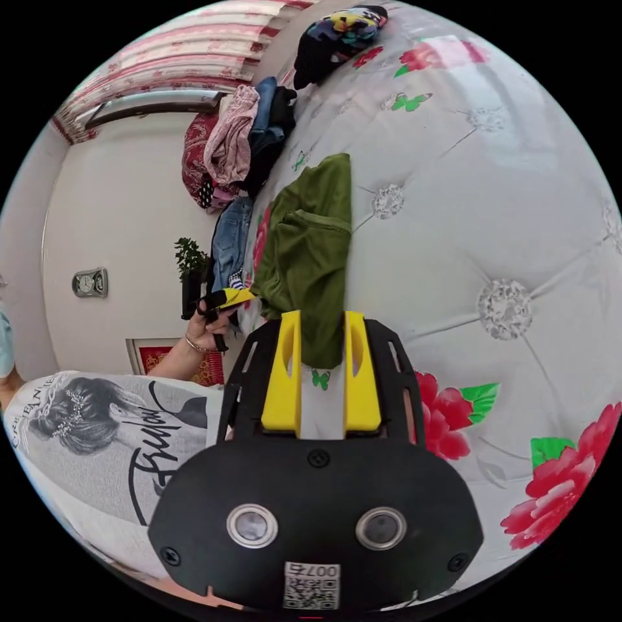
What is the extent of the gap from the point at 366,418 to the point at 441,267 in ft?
0.402

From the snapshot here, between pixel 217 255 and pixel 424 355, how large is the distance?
1.016 meters

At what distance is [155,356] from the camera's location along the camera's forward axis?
5.827 ft

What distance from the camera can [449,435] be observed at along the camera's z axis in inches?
3.98

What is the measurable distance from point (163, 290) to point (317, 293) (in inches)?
89.87

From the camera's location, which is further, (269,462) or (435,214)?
(435,214)

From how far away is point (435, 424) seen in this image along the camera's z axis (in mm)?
114

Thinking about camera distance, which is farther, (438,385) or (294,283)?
(294,283)

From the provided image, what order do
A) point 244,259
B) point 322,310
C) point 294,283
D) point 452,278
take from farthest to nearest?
point 244,259
point 294,283
point 322,310
point 452,278

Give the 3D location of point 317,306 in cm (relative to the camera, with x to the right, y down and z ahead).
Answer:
(0.7, -1.4, 21.1)

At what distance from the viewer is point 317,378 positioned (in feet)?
0.858

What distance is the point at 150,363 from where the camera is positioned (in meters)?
1.735

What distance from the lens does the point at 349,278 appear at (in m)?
0.203

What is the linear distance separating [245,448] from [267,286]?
294 mm

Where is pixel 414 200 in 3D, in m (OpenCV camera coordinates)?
(0.092, -0.105, 0.127)

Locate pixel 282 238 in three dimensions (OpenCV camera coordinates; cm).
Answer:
(-4.8, -13.0, 27.6)

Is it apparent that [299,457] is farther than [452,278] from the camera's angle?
No

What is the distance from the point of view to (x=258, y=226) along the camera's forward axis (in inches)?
23.97

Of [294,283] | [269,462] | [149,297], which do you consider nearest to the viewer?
[269,462]

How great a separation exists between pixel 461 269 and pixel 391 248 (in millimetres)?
69

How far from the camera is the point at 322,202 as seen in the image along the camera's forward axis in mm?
201

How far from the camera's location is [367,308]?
18.2cm

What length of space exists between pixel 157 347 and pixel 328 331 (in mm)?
2530
